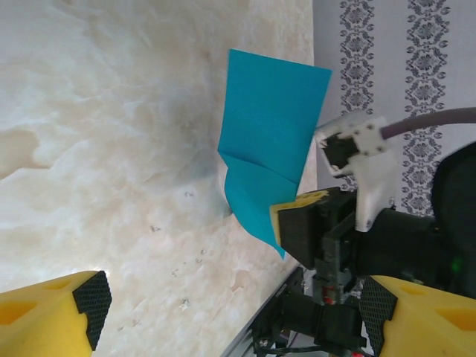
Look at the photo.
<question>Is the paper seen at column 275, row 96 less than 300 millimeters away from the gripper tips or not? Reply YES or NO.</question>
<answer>YES.</answer>
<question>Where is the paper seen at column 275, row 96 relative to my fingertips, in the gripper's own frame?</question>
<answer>Right 33 millimeters, up 28 millimeters and forward 181 millimeters.</answer>
